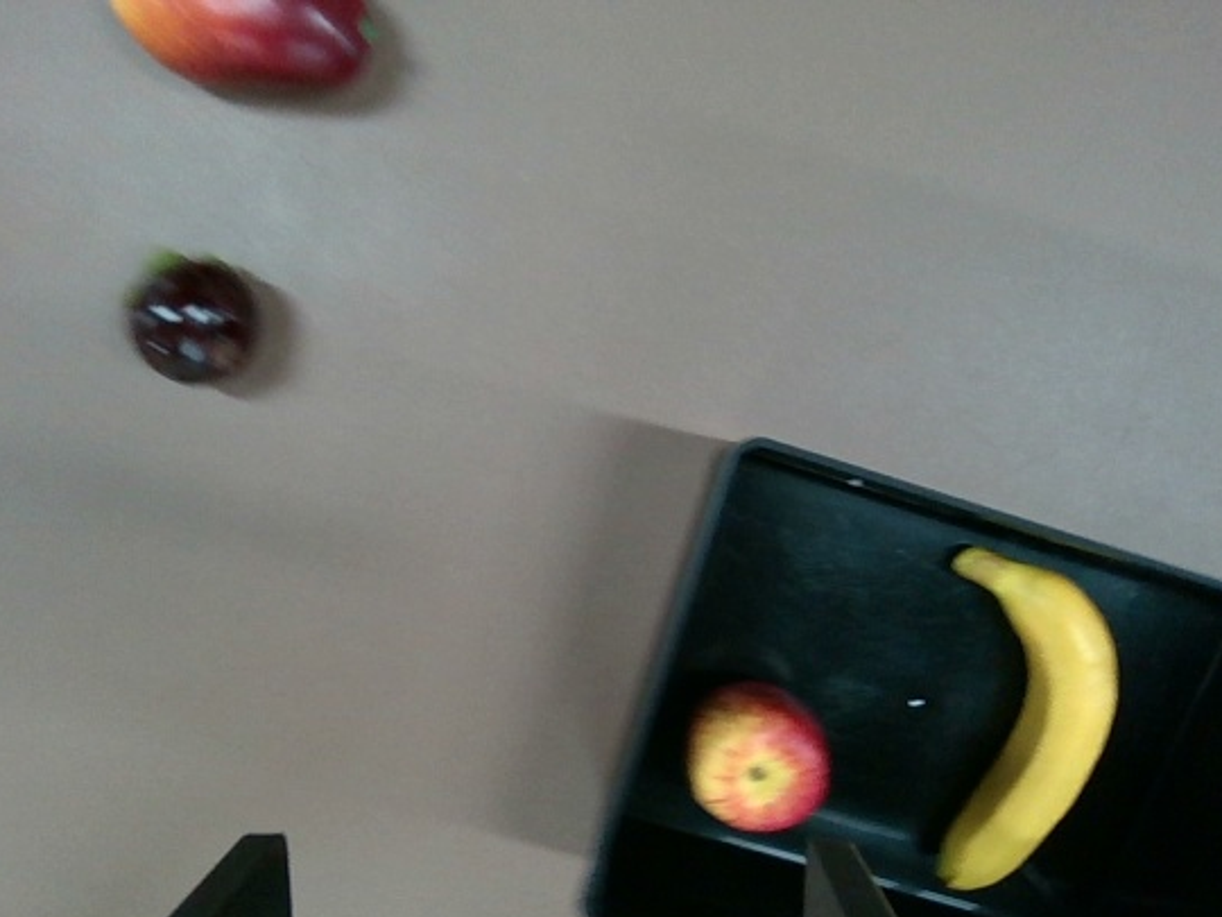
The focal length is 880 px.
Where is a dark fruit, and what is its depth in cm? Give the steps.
Pixel: (195, 318)
Endpoints: (127, 321), (256, 321)
Apparent size = 256 - 127 = 129 px
Real size ≈ 5.8 cm
Distance from the camera = focal length * real size / apparent size = 880 * 5.8 / 129 = 39.6 cm
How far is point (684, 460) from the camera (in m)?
0.465
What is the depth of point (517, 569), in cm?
47.9
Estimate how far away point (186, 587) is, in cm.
48.5
